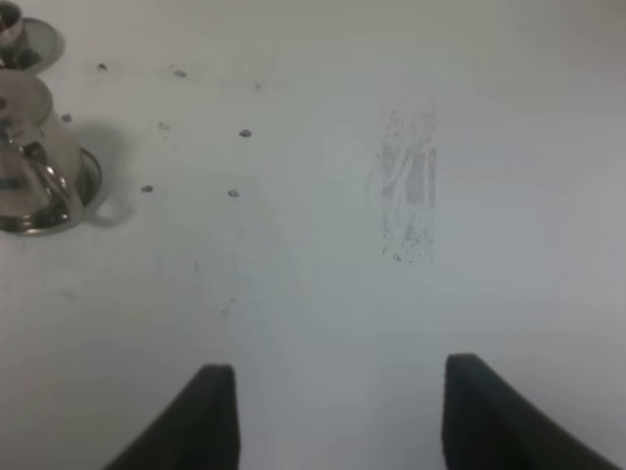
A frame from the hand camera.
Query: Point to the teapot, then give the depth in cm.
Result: [29, 162], 40 centimeters
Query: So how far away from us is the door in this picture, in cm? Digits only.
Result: Not found.
